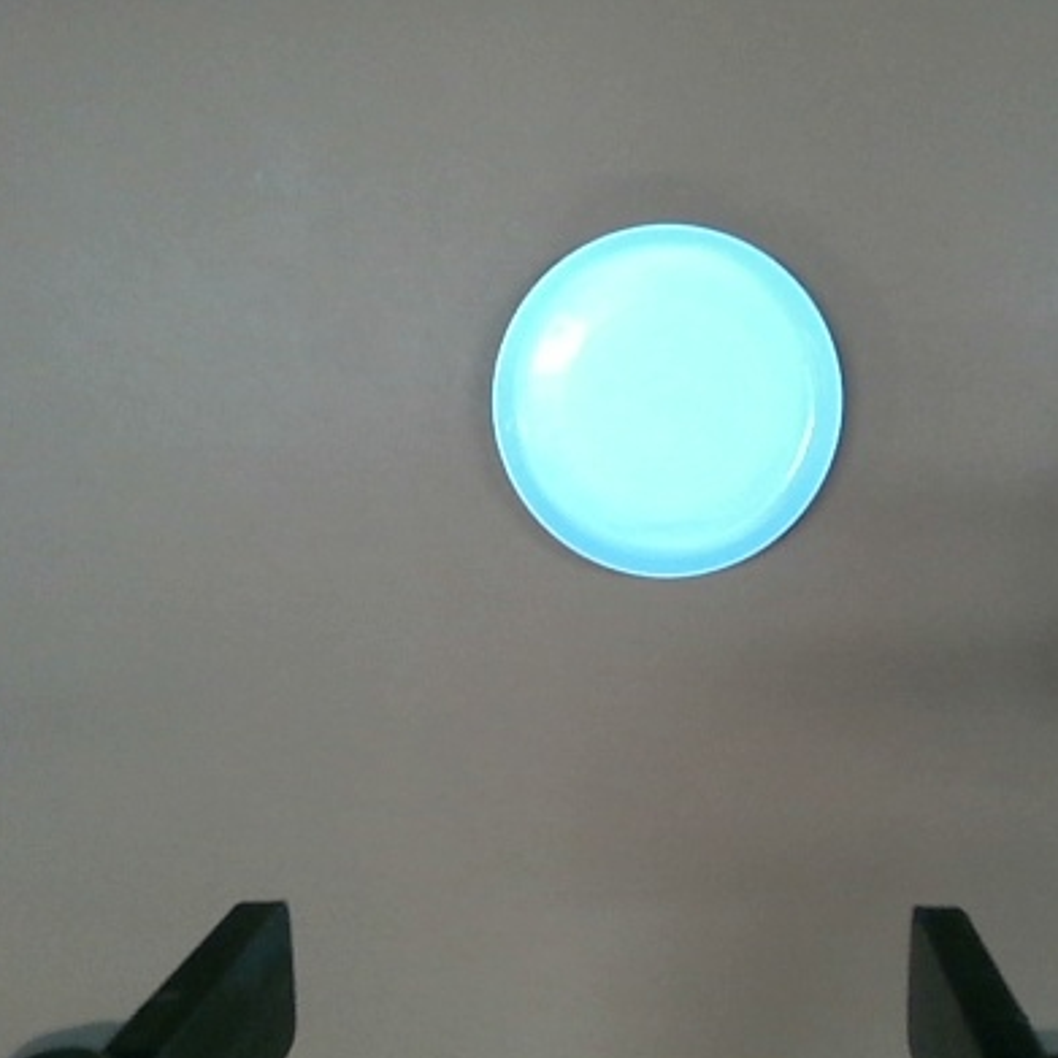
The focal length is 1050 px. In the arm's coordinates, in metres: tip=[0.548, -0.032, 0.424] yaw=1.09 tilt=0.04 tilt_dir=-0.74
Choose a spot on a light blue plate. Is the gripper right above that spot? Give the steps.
Light blue plate: at (667, 369)
Where the gripper would land: (655, 585)
Gap right in the picture ~ 0.009 m
Gap up in the picture ~ 0.120 m
Picture right, in the arm's axes = (cos(yaw), sin(yaw)) = (cos(1.09), sin(1.09)) = (0.462, 0.887)
Picture up, in the arm's axes = (-sin(yaw), cos(yaw)) = (-0.887, 0.462)
Move = gap right * picture right + gap up * picture up = 0.009 * (0.462, 0.887) + 0.120 * (-0.887, 0.462) = (-0.102, 0.063) m
Target = tip + move = (0.548, -0.032) + (-0.102, 0.063) = (0.446, 0.031) m
Length of the move = sqrt((-0.102)**2 + 0.063**2) = 0.120 m
Lined up (within 0.02 m)? 0.120 >= 0.02, so no
